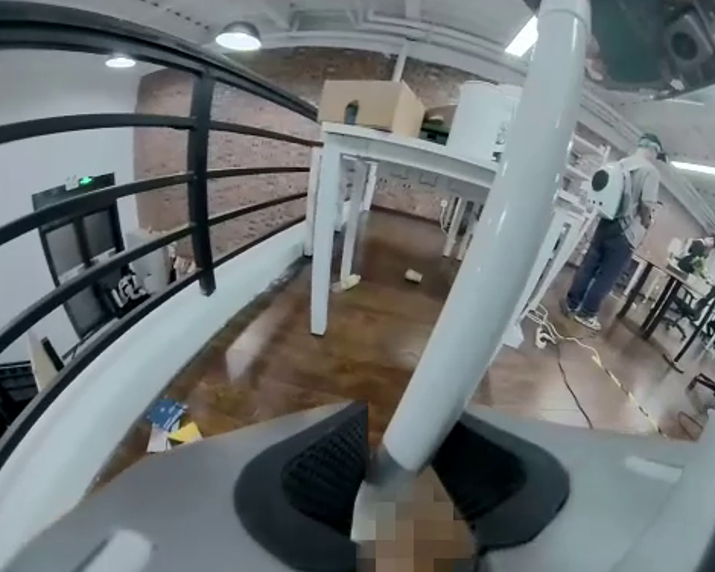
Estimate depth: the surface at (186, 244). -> ~446.1 cm.
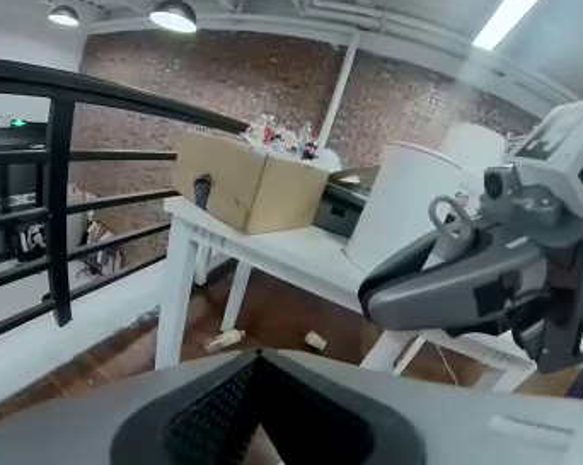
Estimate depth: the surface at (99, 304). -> ~87.4 cm.
